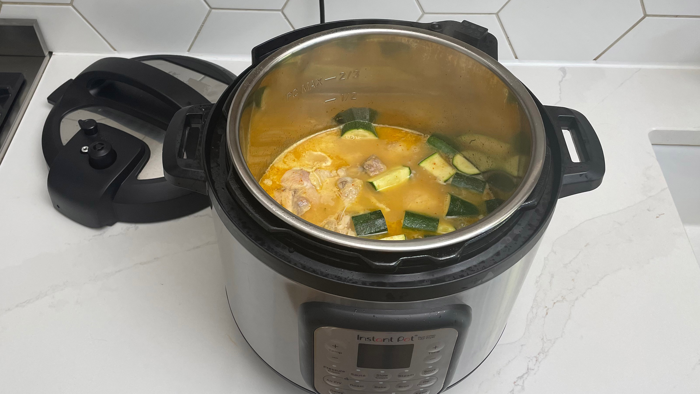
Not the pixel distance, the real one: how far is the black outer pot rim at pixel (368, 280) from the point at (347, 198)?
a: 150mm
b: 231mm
b: 231mm
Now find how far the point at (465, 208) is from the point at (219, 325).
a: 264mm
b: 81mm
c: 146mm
a: 264mm
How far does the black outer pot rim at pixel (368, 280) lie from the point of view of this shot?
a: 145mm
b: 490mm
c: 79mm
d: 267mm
b: 490mm
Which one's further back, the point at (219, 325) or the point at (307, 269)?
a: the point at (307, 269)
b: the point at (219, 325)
b: the point at (219, 325)
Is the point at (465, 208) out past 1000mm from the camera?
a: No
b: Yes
a: No
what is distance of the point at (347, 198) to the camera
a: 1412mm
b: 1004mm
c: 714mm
c: 714mm
